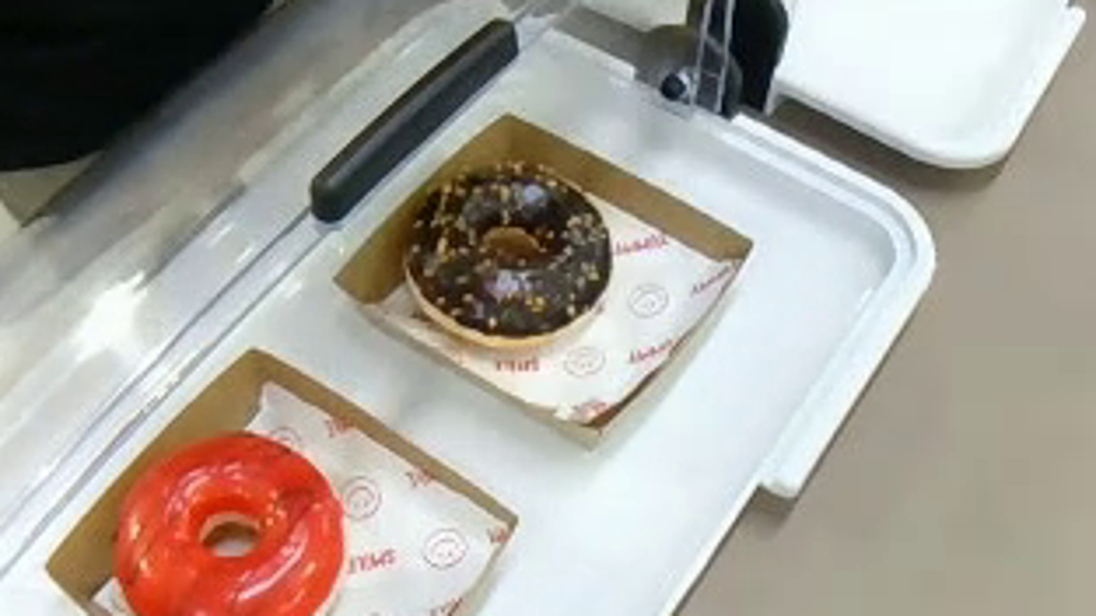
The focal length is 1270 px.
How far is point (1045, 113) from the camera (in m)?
0.694
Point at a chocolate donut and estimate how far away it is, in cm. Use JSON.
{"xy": [505, 264], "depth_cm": 54.5}
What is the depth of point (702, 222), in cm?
58.2
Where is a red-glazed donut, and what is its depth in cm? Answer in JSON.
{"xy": [211, 600], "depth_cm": 44.1}
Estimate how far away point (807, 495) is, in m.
0.546
